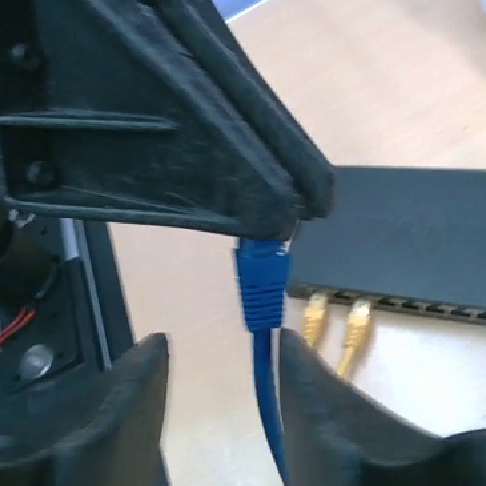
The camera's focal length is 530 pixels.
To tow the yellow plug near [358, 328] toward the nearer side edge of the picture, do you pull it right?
yes

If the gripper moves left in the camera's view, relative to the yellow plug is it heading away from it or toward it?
away from it

